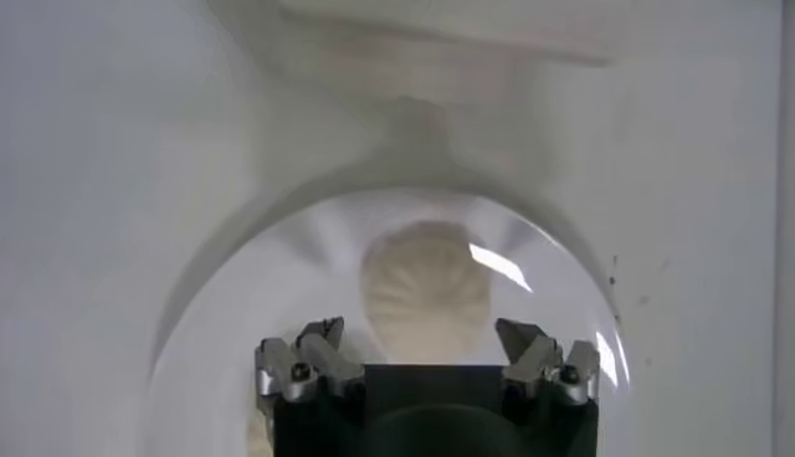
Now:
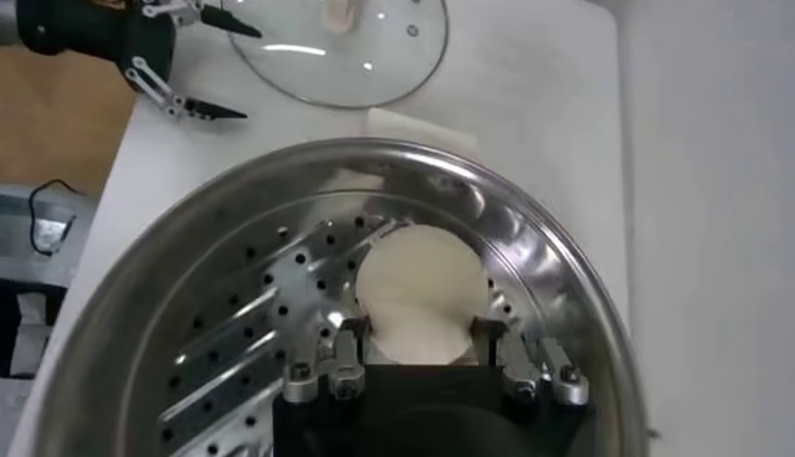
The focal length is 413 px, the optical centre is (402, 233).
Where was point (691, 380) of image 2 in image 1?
out of view
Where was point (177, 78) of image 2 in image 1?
out of view
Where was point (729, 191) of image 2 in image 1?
out of view
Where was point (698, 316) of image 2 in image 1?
out of view
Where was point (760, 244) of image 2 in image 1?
out of view
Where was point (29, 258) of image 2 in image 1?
out of view
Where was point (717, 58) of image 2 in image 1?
out of view
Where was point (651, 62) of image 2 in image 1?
out of view
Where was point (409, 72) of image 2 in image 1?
out of view
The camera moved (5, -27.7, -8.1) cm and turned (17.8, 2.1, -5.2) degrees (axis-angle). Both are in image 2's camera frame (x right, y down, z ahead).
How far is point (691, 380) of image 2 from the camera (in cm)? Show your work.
Same point in image 1: out of view, so can't triangulate
Depth ≈ 40.8 cm
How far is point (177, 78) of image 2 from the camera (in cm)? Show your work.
Same point in image 1: out of view, so can't triangulate
Depth ≈ 44.7 cm
